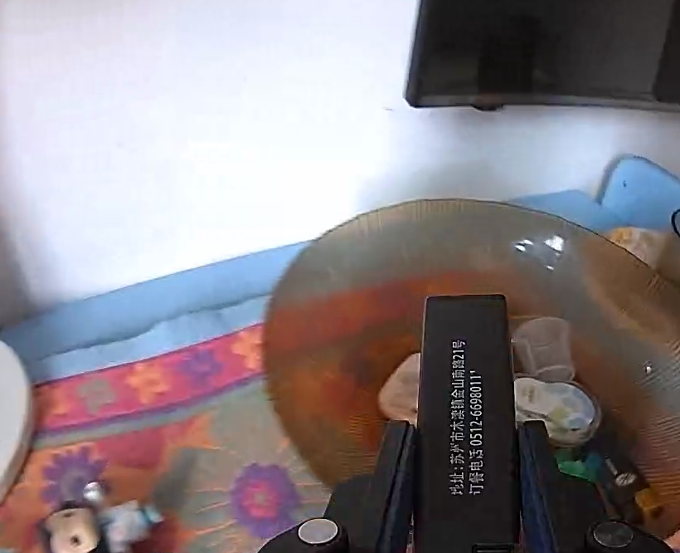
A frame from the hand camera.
Operator: Depth estimate for the surface at [423, 187], please.
Robot: About 47.6 centimeters.
Operator: Does the black lighter seen at [467, 407] or the surface at [599, 18] sit farther from the camera?
Robot: The surface at [599, 18].
Operator: Estimate the distance from the camera to the surface at [303, 310].
Robot: About 30.2 centimeters.
